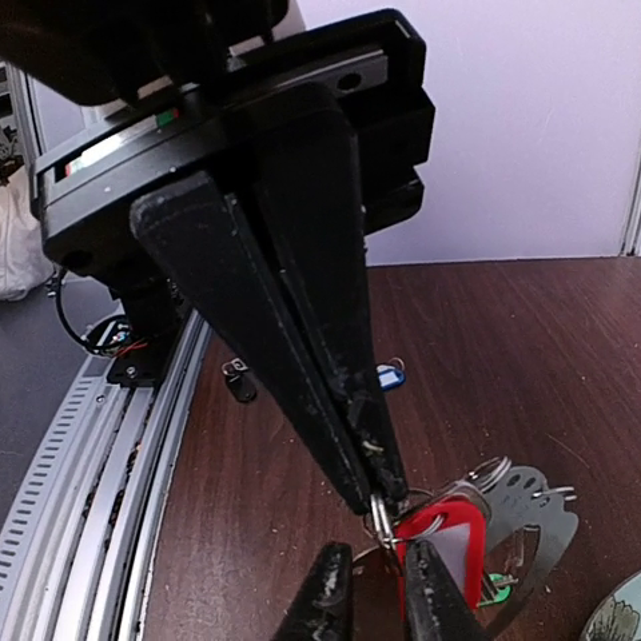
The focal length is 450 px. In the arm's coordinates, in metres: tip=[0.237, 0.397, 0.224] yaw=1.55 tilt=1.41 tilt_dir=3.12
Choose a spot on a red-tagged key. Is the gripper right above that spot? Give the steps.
Red-tagged key: pixel (457, 540)
Going straight down, the gripper lands at: (376, 561)
Gap right in the image: about 0.019 m
Gap up in the image: about 0.004 m
Image right, in the arm's axes = (cos(yaw), sin(yaw)) = (cos(1.55), sin(1.55)) = (0.021, 1.000)
Image up, in the arm's axes = (-sin(yaw), cos(yaw)) = (-1.000, 0.021)
Move = gap right * image right + gap up * image up = 0.019 * (0.021, 1.000) + 0.004 * (-1.000, 0.021) = (-0.004, 0.019) m
New position = tip + move = (0.237, 0.397) + (-0.004, 0.019) = (0.233, 0.416) m
Length of the move = sqrt((-0.004)^2 + 0.019^2) = 0.019 m
Lined up (within 0.02 m)? 0.019 < 0.02, so yes
